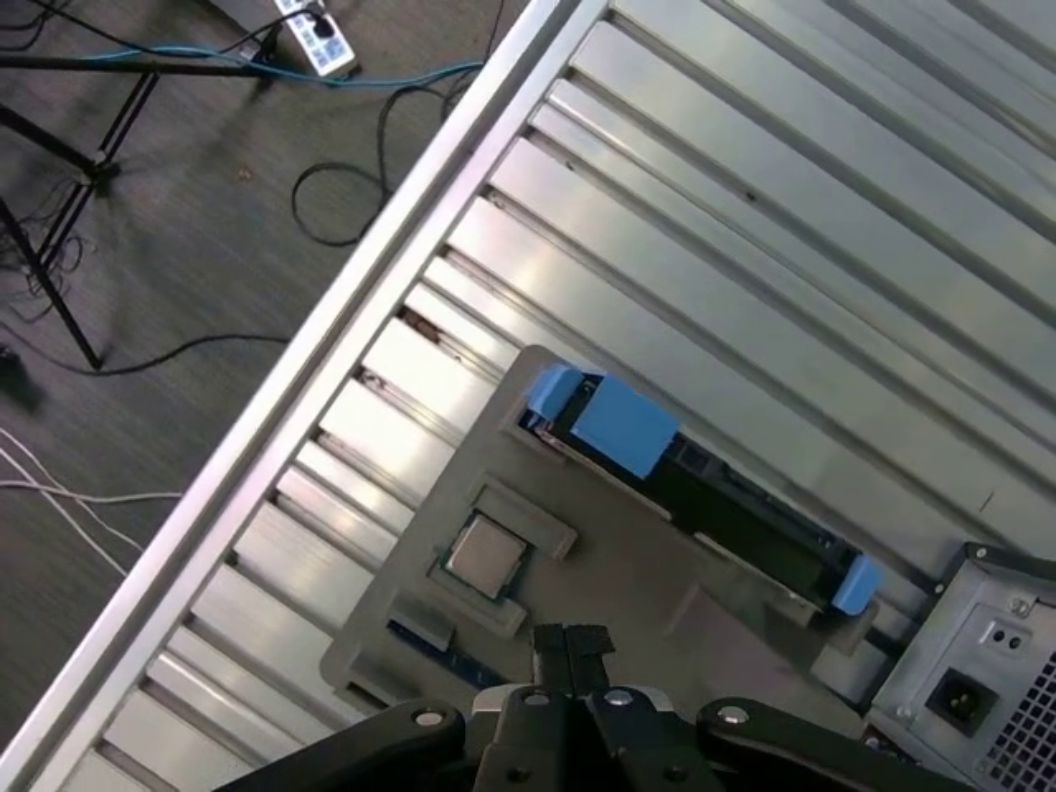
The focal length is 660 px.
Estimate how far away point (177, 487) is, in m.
1.183
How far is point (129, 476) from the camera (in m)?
1.183
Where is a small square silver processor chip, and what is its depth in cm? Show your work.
Pixel: (485, 553)
Edge pixels: (457, 538), (512, 574)
Span in the image = √((512 - 457)² + (574 - 538)²) = 66 px
True span ≈ 3.3 cm
Distance = focal length · true span / span in the image = 660 · 3.3 / 66 = 33.0 cm
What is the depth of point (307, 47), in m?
1.188
